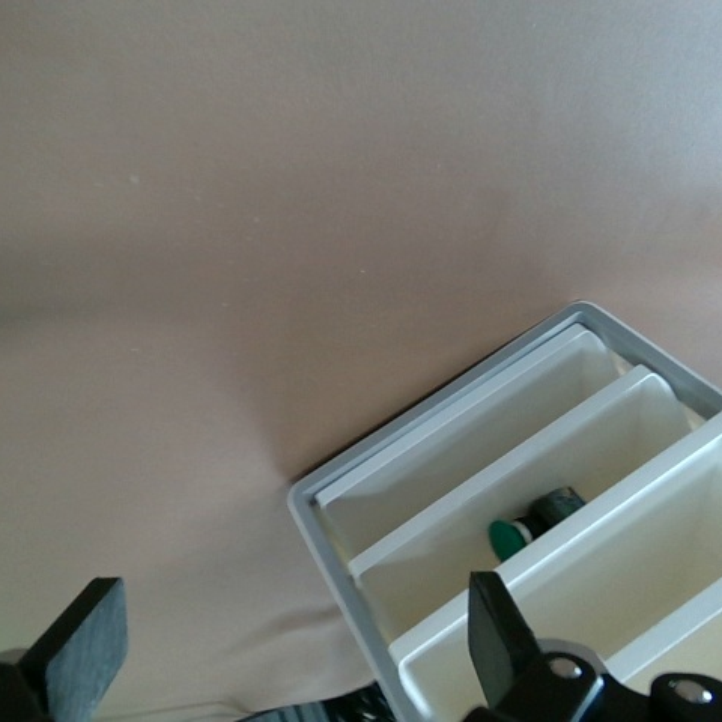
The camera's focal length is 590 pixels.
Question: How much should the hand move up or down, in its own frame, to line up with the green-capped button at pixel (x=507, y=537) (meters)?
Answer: 0.090 m down.

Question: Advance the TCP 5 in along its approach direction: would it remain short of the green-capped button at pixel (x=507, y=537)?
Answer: Yes.

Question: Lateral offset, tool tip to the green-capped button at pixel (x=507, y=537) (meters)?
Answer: 0.139 m to the right.

